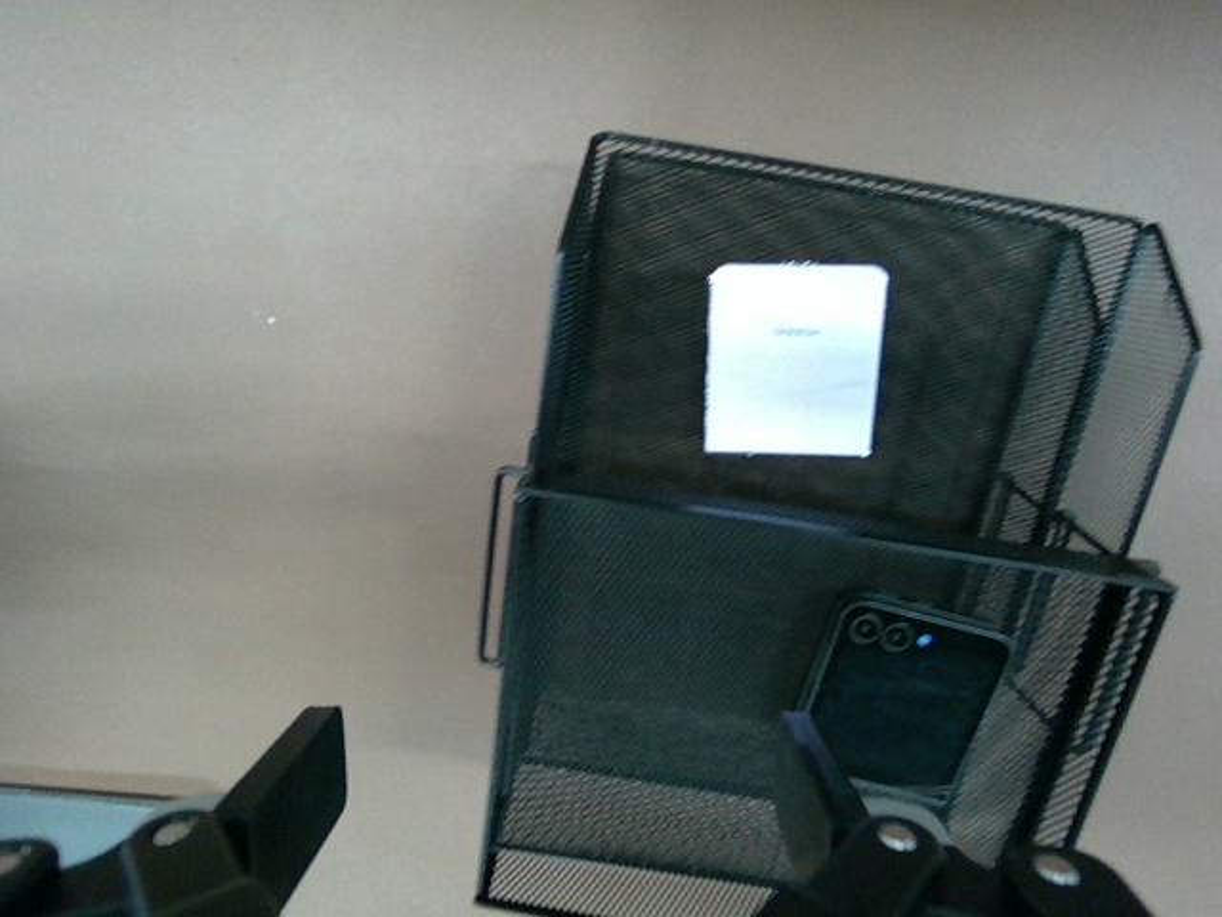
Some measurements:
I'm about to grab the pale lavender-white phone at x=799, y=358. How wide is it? roughly 7.6 cm
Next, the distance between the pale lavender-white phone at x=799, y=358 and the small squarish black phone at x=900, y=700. That's roughly 14.9 cm.
